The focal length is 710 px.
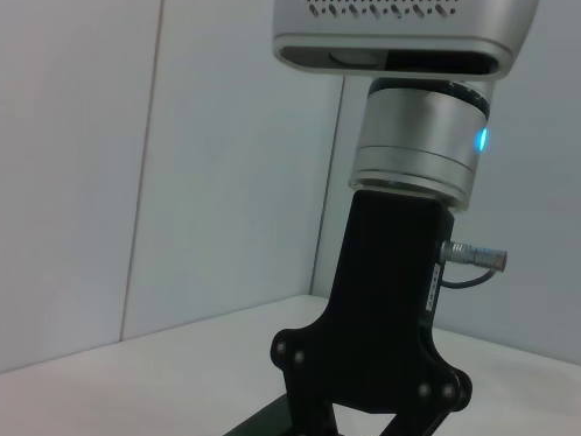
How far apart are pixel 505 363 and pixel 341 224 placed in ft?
0.956

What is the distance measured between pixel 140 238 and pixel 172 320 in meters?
0.111

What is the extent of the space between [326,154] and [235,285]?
0.796ft

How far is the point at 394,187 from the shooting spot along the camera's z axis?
28.4 centimetres

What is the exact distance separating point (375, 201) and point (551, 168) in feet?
2.064

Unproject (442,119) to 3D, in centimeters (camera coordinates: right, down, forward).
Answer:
(5.9, -3.9, 27.7)

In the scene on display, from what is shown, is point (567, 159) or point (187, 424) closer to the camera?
point (187, 424)

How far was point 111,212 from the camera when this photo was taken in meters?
0.621

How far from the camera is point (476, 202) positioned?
89.4 centimetres

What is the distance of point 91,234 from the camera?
60.5cm

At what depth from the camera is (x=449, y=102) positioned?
27.7 centimetres

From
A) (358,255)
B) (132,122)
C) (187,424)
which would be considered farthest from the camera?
(132,122)

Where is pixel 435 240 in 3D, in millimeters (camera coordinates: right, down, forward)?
(57, 9, 276)

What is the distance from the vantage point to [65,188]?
1.869 feet

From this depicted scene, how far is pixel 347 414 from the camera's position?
584 millimetres

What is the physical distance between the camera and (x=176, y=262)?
71.8cm

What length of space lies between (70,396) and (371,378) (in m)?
0.334

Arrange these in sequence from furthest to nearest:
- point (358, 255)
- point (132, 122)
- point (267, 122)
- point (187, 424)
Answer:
1. point (267, 122)
2. point (132, 122)
3. point (187, 424)
4. point (358, 255)

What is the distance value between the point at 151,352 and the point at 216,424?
0.519 ft

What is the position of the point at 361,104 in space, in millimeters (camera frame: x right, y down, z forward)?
(95, -153, 956)

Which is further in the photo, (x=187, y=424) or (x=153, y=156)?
(x=153, y=156)

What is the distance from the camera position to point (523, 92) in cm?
85.7

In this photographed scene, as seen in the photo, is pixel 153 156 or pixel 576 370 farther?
pixel 576 370
